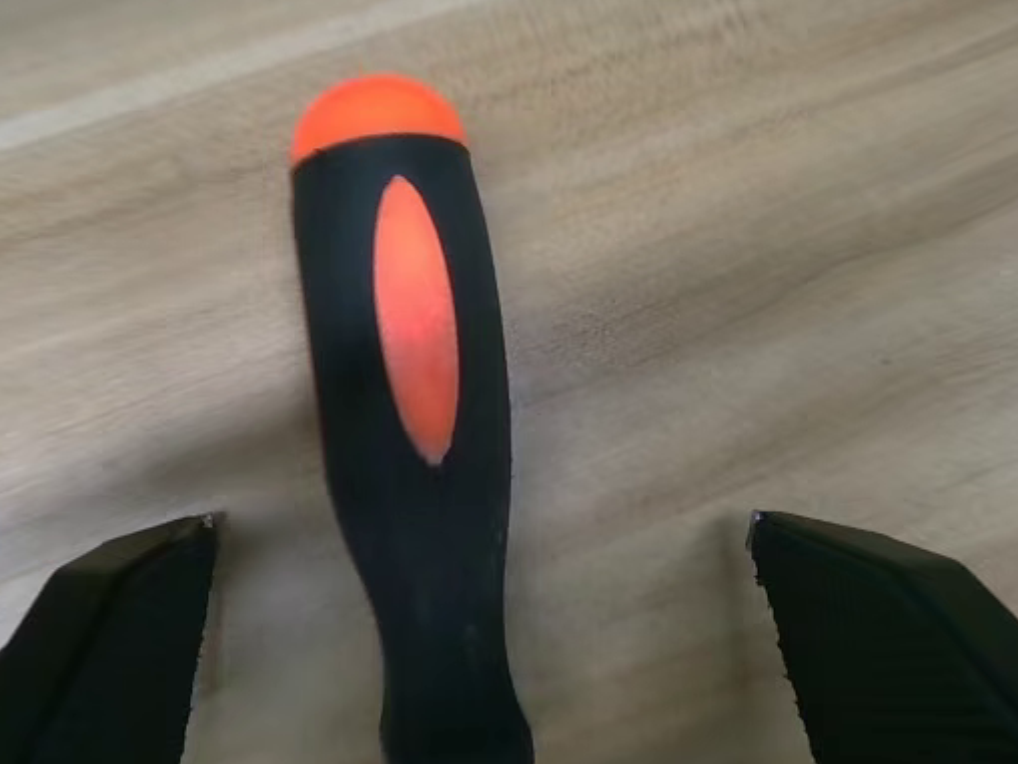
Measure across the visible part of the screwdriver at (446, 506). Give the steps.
Real size ≈ 2.1 cm
Edges: (339, 521), (508, 499)
Apparent size = sqrt((508 - 339)^2 + (521 - 499)^2) = 170 px
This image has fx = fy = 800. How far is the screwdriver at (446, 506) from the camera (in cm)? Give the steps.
Depth = focal length * real size / apparent size = 800 * 2.1 / 170 = 9.9 cm
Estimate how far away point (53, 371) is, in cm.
10.7
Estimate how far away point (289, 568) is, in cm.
10.7
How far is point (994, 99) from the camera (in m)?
0.116
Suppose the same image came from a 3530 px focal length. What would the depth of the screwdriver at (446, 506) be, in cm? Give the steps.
Depth = focal length * real size / apparent size = 3530 * 2.1 / 170 = 43.6 cm
